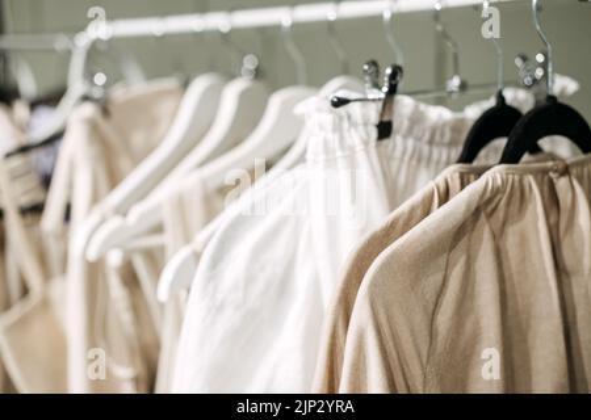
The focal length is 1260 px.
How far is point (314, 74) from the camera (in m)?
1.313
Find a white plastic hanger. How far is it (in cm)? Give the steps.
Location: (188, 255)
Opposite edges: (159, 299), (353, 79)
Apparent span = sqrt((353 - 159)**2 + (299 - 79)**2) = 293 px
Actual span ~ 23.6 cm
Distance = focal length * actual span / apparent span = 1260 * 23.6 / 293 = 101.5 cm
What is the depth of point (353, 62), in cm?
126.3
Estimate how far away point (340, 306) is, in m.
0.895
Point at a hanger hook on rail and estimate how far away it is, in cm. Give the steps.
Location: (227, 42)
Opposite edges: (225, 13), (238, 72)
Apparent span = sqrt((238 - 225)**2 + (72 - 13)**2) = 60 px
Actual span ~ 5.8 cm
Distance = focal length * actual span / apparent span = 1260 * 5.8 / 60 = 121.8 cm
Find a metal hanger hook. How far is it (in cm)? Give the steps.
Location: (293, 47)
Opposite edges: (288, 8), (304, 84)
Apparent span = sqrt((304 - 288)**2 + (84 - 8)**2) = 78 px
Actual span ~ 7.3 cm
Distance = focal length * actual span / apparent span = 1260 * 7.3 / 78 = 117.9 cm
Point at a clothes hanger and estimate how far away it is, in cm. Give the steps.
Location: (252, 146)
Opposite edges: (89, 248), (305, 78)
Apparent span = sqrt((305 - 89)**2 + (248 - 78)**2) = 275 px
Actual span ~ 24.5 cm
Distance = focal length * actual span / apparent span = 1260 * 24.5 / 275 = 112.3 cm
